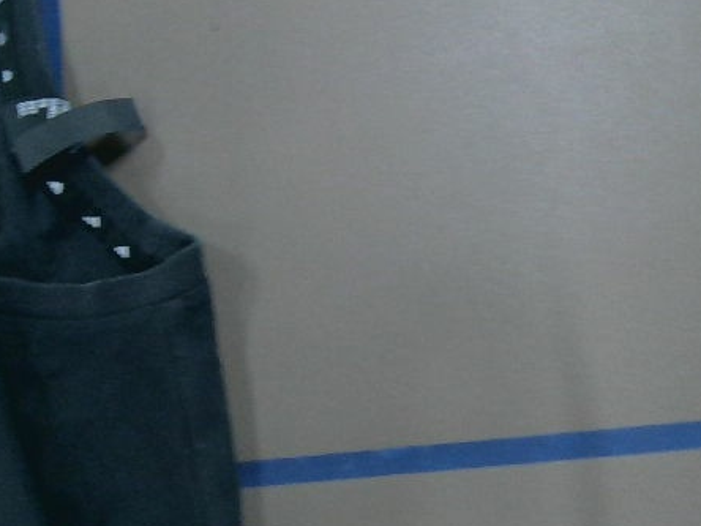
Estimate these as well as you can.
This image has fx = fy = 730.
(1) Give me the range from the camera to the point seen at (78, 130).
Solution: 0.300 m.
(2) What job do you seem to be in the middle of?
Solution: Probably handling or folding fabric
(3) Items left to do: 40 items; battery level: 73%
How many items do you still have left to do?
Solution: 40 items
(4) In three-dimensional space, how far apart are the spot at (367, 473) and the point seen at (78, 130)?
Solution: 0.180 m.
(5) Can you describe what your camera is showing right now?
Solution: A dark fabric item with a small loop and a black strip with white marks lies on the left of a plain beige-grey surface marked with blue lines.
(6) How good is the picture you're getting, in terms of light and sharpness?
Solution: Dim, grainy and slightly blurry
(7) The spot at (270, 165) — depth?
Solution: 0.302 m.
